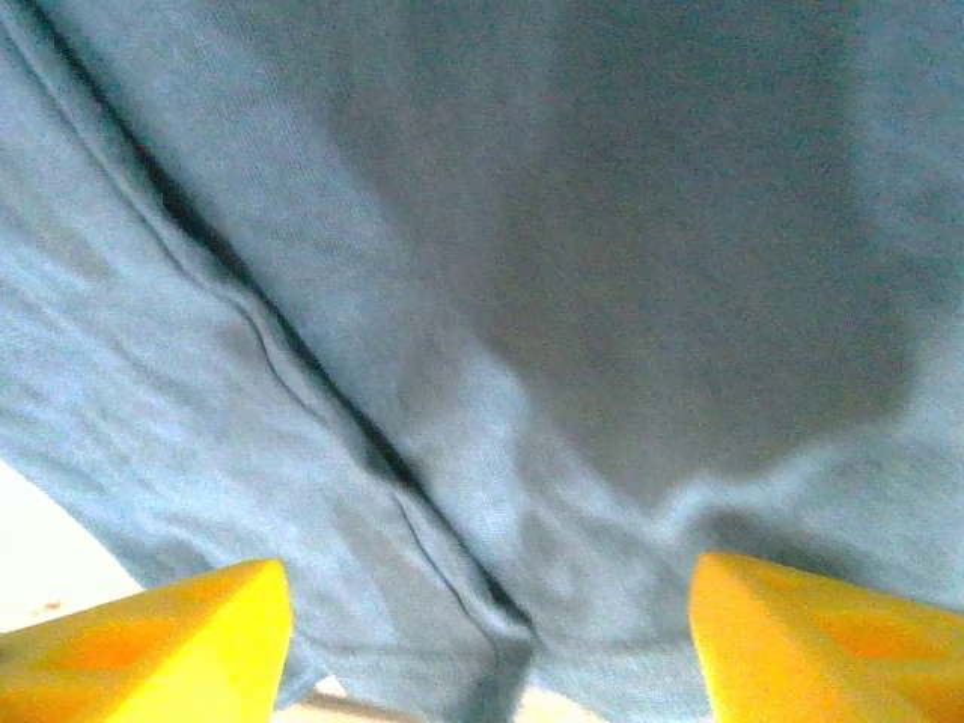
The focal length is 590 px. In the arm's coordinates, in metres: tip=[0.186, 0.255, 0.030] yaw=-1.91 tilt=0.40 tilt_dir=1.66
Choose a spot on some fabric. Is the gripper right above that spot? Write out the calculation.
Fabric: pixel (610, 267)
Spot straight below the gripper: (527, 498)
Gap right in the image ≈ 0.011 m
Gap up in the image ≈ 0.048 m
Image right, in the arm's axes = (cos(yaw), sin(yaw)) = (cos(-1.91), sin(-1.91)) = (-0.333, -0.943)
Image up, in the arm's axes = (-sin(yaw), cos(yaw)) = (0.943, -0.333)
Move = gap right × image right + gap up × image up = 0.011 × (-0.333, -0.943) + 0.048 × (0.943, -0.333) = (0.042, -0.026) m
New position = tip + move = (0.186, 0.255) + (0.042, -0.026) = (0.228, 0.229) m
Length of the move = √(0.042² + (-0.026)²) = 0.049 m
Lined up (within 0.02 m)? 0.049 ≥ 0.02, so no
